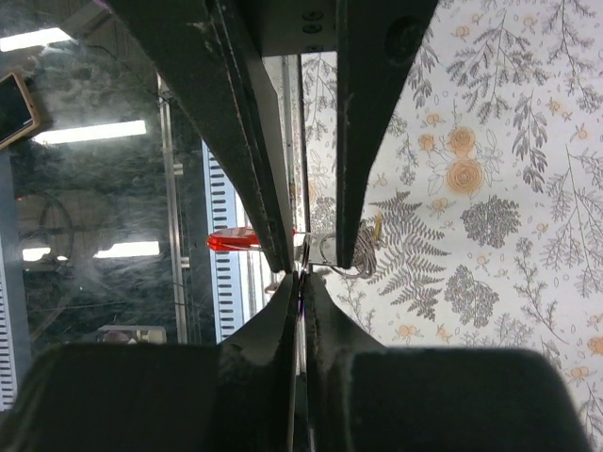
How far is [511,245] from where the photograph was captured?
0.416 metres

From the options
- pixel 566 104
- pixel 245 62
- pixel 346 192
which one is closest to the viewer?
pixel 245 62

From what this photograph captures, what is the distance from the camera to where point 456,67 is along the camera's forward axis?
1.351ft

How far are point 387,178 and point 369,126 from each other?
35.7cm

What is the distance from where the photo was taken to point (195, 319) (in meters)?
0.497

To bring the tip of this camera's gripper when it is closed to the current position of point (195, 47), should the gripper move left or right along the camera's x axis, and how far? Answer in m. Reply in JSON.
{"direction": "left", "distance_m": 0.022}

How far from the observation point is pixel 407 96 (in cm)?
42.4

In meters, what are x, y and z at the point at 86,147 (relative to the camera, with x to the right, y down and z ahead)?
(-0.304, -0.115, 0.508)

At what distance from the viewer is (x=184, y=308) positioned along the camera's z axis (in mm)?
499

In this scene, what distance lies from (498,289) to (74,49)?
2.065 feet

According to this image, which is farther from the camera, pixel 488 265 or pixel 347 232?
pixel 488 265

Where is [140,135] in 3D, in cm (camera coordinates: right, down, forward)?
(-21.9, -12.7, 49.1)

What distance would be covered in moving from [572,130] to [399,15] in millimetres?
429

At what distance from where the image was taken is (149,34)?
0.239ft

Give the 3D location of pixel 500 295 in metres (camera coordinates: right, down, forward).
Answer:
(0.226, 0.075, 0.422)

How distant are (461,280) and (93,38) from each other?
0.570 meters

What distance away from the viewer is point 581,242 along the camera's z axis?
1.320 ft

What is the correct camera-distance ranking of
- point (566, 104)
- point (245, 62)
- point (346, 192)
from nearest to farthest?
point (245, 62), point (346, 192), point (566, 104)

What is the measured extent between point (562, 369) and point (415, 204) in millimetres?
251

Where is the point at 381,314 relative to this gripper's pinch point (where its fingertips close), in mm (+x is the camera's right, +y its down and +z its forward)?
(94, 84, 301)

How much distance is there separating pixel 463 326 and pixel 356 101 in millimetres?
415

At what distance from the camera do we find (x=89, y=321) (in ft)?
1.737

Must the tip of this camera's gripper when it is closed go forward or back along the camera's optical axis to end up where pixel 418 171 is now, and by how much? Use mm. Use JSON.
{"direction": "forward", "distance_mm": 279}

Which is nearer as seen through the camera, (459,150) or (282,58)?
(459,150)

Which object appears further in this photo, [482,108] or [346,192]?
[482,108]

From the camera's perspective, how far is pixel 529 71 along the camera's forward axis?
398 millimetres

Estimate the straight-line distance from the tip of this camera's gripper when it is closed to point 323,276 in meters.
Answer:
0.314
